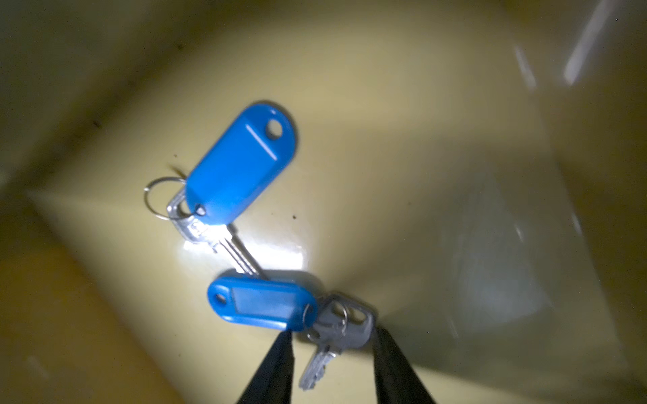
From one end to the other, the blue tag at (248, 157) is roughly 5 centimeters.
